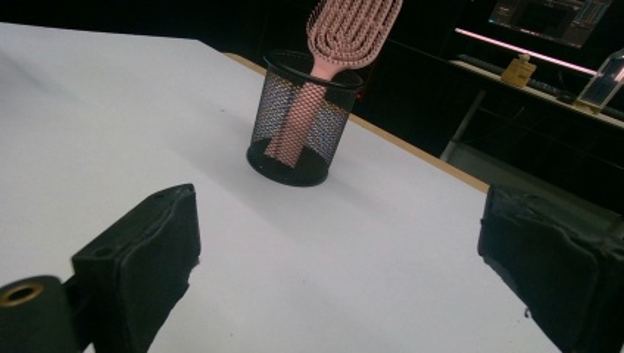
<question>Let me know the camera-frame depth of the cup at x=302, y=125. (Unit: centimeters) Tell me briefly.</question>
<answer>26.6 cm from the camera.</answer>
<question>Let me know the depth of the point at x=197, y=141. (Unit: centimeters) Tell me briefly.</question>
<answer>30.8 cm from the camera.</answer>
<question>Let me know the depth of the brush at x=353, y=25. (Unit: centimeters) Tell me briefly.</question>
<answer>30.8 cm from the camera.</answer>
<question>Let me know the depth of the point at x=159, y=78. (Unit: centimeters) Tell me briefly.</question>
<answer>41.4 cm from the camera.</answer>
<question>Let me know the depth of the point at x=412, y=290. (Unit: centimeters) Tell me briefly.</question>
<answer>22.4 cm from the camera.</answer>
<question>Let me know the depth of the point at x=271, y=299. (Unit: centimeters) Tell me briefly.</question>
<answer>18.3 cm from the camera.</answer>
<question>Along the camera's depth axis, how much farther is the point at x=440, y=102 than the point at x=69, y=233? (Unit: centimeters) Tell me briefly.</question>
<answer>144.0 cm more distance.</answer>
